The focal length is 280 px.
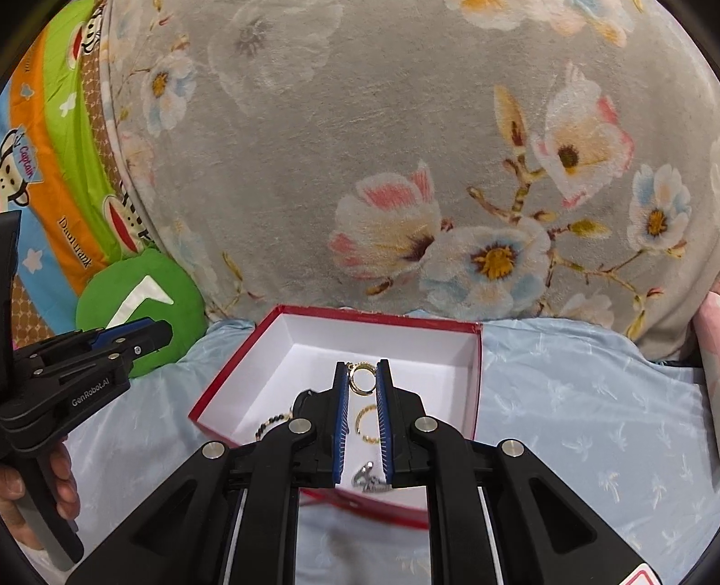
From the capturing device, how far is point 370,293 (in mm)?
491

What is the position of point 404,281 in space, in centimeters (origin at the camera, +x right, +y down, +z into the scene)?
(7.3, -1.9, 46.1)

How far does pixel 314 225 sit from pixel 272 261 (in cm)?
12.1

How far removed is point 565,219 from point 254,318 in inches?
24.66

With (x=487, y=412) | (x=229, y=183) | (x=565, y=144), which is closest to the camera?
(x=565, y=144)

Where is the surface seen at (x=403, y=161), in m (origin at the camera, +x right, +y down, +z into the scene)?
(0.054, -0.167, 0.331)

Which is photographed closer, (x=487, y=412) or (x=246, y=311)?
(x=487, y=412)

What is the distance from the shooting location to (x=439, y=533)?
40 millimetres

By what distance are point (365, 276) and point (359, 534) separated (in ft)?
1.239

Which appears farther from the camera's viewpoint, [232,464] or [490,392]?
[490,392]

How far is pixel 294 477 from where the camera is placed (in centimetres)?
6.1

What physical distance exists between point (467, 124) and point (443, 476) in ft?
1.169

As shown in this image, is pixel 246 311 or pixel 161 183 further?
pixel 246 311

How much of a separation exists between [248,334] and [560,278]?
60.3 cm

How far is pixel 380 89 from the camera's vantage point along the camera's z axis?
275 mm

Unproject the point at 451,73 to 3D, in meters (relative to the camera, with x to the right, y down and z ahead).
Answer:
(0.106, -0.259, 0.246)

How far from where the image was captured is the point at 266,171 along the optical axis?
38.1 cm

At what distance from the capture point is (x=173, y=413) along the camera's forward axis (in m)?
0.391

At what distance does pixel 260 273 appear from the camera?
1.697 feet

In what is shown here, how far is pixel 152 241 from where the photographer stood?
1.877 ft

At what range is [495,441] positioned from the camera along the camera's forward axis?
0.303 meters

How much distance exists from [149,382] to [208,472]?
2.017ft

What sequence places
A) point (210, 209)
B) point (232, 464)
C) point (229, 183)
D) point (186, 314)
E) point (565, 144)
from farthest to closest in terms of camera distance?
point (186, 314) → point (210, 209) → point (229, 183) → point (565, 144) → point (232, 464)
